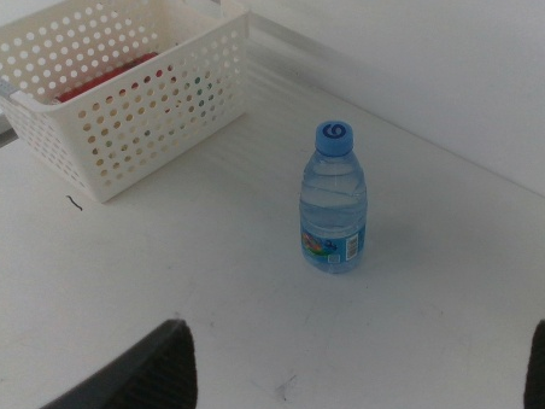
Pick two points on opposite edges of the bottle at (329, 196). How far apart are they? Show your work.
Physical size ≈ 5.9 cm
Edge pixels: (300, 196), (365, 196)
Size in the image = 365 - 300 = 65 px
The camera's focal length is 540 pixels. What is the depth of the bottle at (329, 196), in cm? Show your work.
Distance from the camera = focal length * physical size / size in the image = 540 * 5.9 / 65 = 49.0 cm
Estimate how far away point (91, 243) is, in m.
0.589
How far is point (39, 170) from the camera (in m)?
0.661
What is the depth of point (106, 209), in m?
0.623
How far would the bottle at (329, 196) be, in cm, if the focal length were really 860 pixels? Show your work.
Distance from the camera = focal length * physical size / size in the image = 860 * 5.9 / 65 = 78.1 cm
